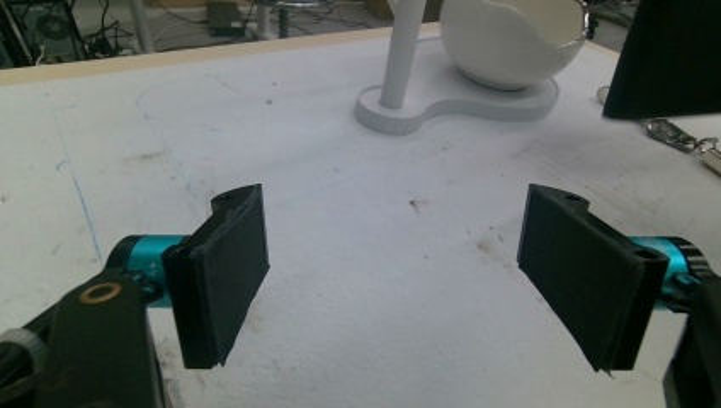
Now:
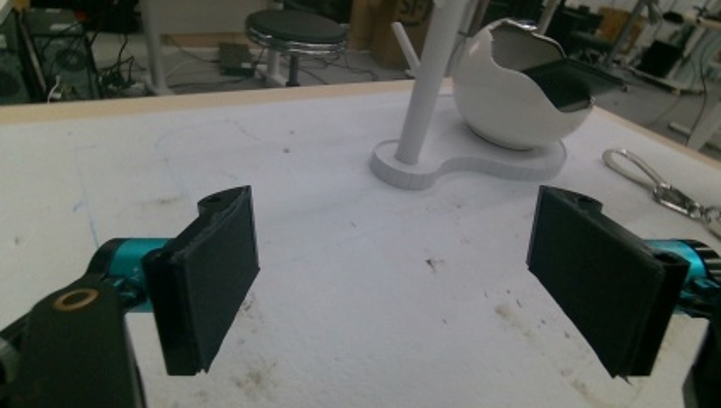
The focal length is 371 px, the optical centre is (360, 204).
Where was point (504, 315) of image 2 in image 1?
[485, 250]
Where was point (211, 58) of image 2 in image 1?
[199, 19]
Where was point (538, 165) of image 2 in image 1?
[528, 105]
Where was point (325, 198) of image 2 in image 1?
[309, 146]
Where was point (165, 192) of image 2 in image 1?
[147, 148]
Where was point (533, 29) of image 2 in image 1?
out of view
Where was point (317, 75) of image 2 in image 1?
[307, 30]
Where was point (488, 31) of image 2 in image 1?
out of view
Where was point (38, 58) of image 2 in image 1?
[19, 27]
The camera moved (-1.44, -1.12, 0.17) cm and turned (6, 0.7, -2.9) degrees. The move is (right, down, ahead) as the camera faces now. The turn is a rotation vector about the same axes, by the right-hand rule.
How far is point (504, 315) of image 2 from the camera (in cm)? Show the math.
Same point in image 1: (485, 250)
Lens distortion: small
With the camera's turn undone = (485, 250) rotated by (-6, -0.7, 2.9) degrees = (479, 296)
Shift in x = 479 - 504 = -25 px
Pixels from centre = 479 - 360 = 119 px
Depth = (focal length × move right - pixels from centre × move ahead) / shift = (371 × (-1.44) - 119 × 0.17) / (-25) = (-534.24 - 20.23) / (-25) = -554.47 / (-25) = 22.2 cm
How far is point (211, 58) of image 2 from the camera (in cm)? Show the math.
Same point in image 1: (199, 19)
Lens distortion: small
With the camera's turn undone = (199, 19) rotated by (-6, -0.7, 2.9) degrees = (209, 57)
Shift in x = 209 - 211 = -2 px, too small to triangulate
Estimated depth ≈ 221.3 cm
